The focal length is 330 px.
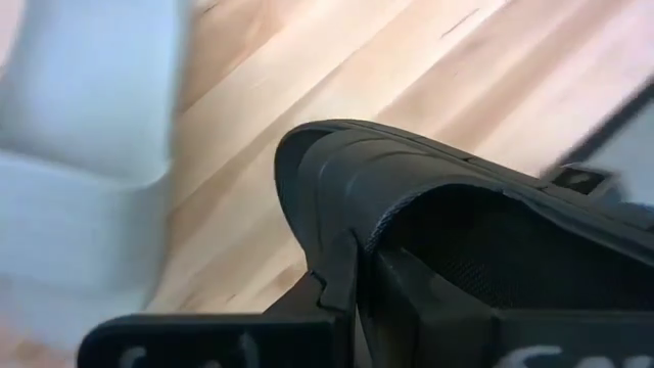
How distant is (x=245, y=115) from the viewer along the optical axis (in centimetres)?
23.2

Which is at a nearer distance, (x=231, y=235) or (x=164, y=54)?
(x=164, y=54)

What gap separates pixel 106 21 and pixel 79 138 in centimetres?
6.8

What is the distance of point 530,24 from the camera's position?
0.26 m

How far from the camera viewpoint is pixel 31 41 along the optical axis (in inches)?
7.04

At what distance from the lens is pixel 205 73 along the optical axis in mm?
221

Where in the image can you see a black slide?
[429,204]

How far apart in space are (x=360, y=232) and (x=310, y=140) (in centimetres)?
9.8

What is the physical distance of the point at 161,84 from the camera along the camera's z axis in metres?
0.19

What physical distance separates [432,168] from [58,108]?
8.14 inches

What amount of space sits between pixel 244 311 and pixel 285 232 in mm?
71

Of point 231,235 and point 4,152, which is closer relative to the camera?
point 4,152

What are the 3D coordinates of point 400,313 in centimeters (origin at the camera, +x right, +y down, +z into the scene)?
(1.4, 2.5, 6.6)

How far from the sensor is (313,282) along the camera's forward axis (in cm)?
6.9

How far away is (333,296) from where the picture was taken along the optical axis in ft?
0.21

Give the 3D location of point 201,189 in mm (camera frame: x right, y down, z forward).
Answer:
(-91, 2, 234)

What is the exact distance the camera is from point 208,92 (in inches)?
8.82

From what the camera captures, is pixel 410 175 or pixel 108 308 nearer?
pixel 410 175
